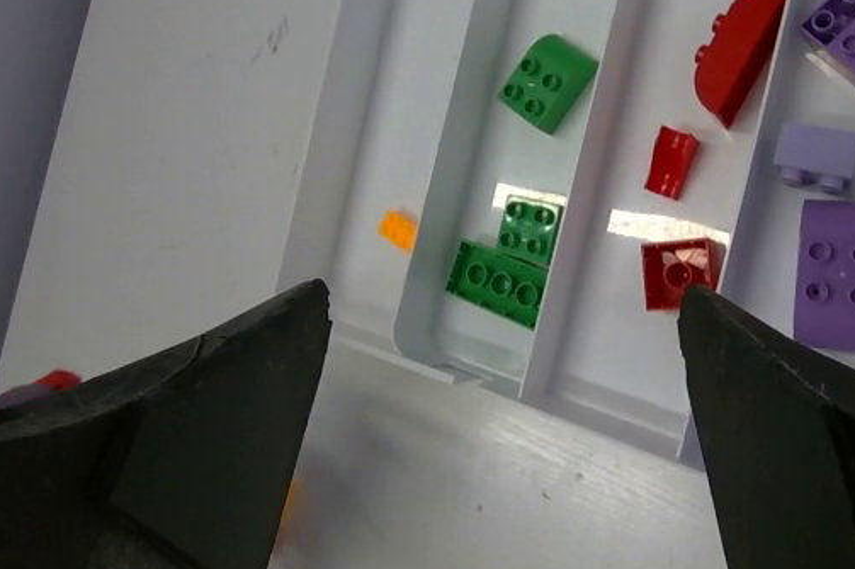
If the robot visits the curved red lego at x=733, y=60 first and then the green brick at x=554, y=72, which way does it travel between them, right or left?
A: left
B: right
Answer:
A
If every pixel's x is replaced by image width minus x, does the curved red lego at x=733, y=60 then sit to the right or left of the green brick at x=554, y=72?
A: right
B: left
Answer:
B
